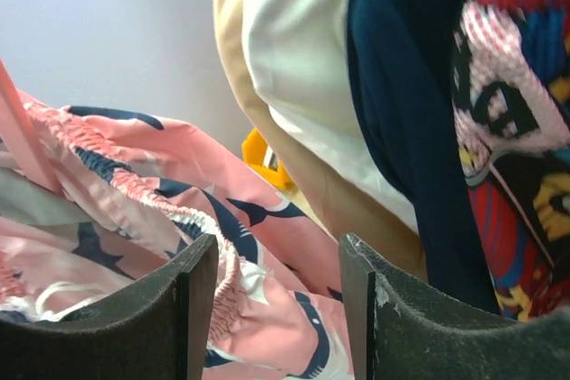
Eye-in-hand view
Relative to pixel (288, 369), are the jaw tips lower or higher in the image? Higher
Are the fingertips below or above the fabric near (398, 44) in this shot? Below
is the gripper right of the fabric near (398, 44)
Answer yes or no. No
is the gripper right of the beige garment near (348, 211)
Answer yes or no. No
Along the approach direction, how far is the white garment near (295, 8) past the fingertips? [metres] 0.130 m
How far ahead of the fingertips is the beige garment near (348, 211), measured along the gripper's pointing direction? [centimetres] 14.5 cm
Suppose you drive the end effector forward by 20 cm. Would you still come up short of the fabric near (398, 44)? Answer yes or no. No
